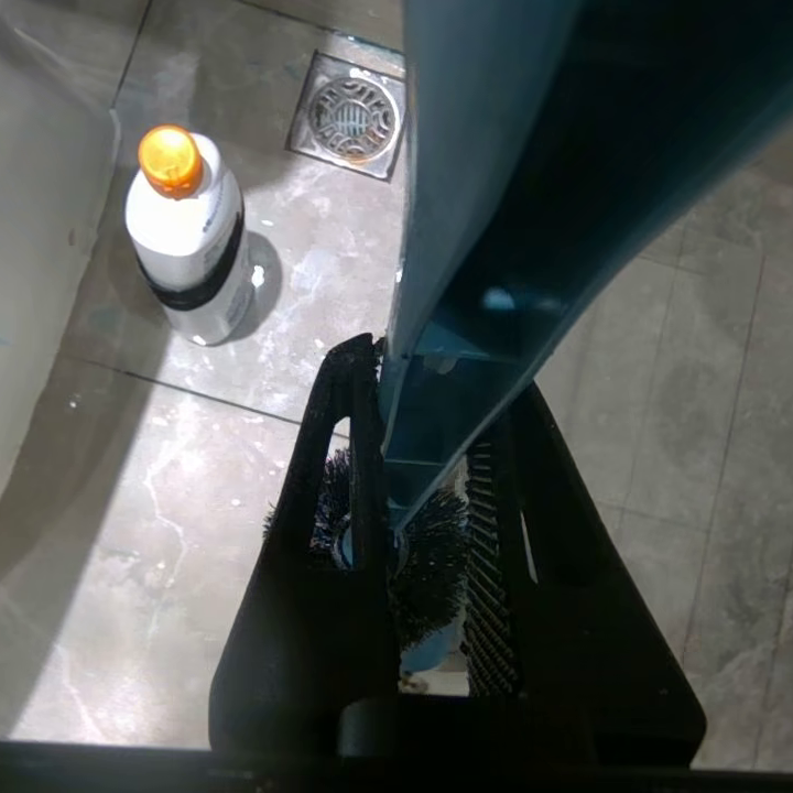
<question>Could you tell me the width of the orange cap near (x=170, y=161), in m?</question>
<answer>Just about 0.028 meters.</answer>
